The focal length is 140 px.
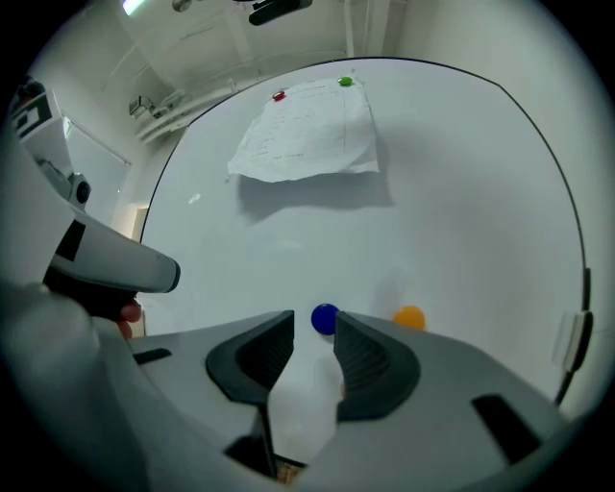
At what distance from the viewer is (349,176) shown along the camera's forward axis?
0.153m

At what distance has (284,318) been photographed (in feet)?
0.314

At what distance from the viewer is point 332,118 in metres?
0.171

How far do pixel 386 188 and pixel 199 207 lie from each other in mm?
294

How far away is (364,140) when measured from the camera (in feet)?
0.467

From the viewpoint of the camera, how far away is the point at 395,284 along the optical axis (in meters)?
0.119

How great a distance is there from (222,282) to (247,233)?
0.249ft

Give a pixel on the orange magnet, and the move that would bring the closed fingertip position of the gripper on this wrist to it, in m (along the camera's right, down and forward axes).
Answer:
(408, 316), offset (0.092, 0.010, -0.002)

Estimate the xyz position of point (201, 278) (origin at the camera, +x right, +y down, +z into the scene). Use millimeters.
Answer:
(-165, 52, 188)

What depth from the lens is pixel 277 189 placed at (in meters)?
0.177

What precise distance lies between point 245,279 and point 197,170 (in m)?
0.286

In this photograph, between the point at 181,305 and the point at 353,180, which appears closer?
the point at 353,180

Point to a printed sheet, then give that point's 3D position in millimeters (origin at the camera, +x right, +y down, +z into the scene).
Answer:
(302, 130), at (-12, -166, 180)

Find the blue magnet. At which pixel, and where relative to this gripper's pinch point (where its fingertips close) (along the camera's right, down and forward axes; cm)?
(325, 318), offset (2.1, 1.5, 1.7)

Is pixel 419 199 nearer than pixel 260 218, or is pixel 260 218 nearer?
pixel 419 199

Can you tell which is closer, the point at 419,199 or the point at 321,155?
the point at 419,199

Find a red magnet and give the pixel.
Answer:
[280, 97]

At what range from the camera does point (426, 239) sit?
11.8 centimetres

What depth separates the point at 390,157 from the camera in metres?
0.142

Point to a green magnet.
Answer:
(345, 83)

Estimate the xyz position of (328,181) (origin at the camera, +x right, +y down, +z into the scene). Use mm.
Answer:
(20, -72, 159)

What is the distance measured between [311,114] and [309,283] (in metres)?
0.250
